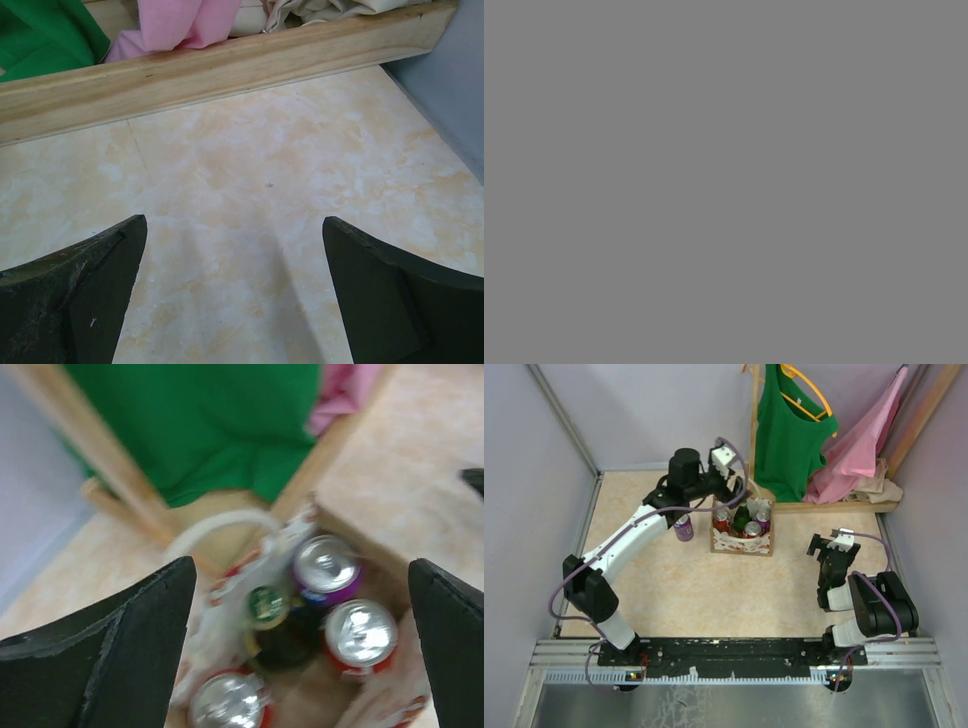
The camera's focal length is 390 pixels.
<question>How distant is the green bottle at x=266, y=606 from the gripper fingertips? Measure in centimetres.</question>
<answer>The gap between the jaw tips and the green bottle at x=266, y=606 is about 12 cm.</answer>
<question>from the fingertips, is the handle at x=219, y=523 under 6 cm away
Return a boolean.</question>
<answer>False</answer>
